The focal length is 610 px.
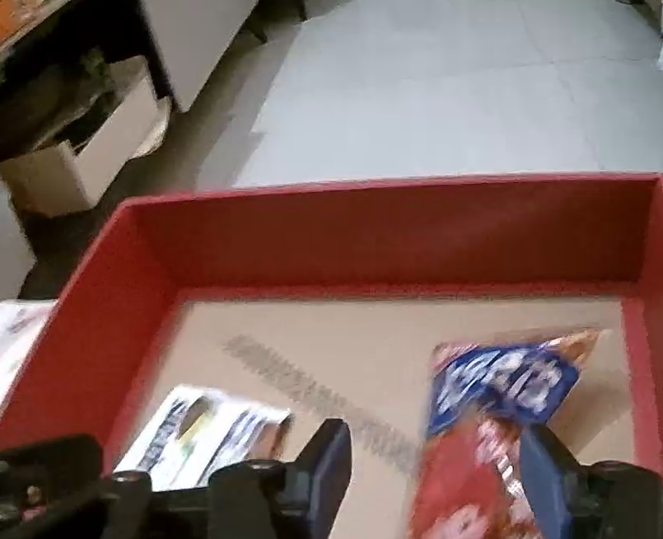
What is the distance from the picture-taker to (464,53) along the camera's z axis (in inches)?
47.25

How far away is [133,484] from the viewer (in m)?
0.087

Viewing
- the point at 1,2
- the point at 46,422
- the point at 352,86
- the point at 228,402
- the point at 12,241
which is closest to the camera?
the point at 46,422

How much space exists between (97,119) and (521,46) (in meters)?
0.852

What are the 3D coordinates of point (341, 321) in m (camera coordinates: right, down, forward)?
(0.005, 0.027, 0.317)

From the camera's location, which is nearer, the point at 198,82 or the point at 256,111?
the point at 198,82

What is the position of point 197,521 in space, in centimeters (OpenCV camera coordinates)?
(-2.1, 3.7, 8.4)

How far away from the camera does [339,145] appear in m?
1.019

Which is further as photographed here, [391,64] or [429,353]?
[391,64]

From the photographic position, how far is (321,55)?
1336 mm

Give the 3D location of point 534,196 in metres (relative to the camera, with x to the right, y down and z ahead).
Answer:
(0.091, -0.034, 0.265)

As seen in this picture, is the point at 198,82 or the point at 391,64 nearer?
the point at 198,82

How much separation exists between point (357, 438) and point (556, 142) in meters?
0.758

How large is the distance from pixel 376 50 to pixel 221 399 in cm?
116.0

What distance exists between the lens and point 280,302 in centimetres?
33.8

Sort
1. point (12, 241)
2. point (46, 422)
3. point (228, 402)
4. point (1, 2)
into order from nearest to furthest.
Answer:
point (46, 422), point (228, 402), point (1, 2), point (12, 241)

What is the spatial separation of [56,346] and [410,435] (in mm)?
171

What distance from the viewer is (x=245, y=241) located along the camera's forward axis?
0.325 m

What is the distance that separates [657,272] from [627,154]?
2.228ft

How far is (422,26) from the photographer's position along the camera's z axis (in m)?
1.358

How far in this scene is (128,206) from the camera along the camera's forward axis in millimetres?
326

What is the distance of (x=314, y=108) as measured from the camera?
114.2 centimetres

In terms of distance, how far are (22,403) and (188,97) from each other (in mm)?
856
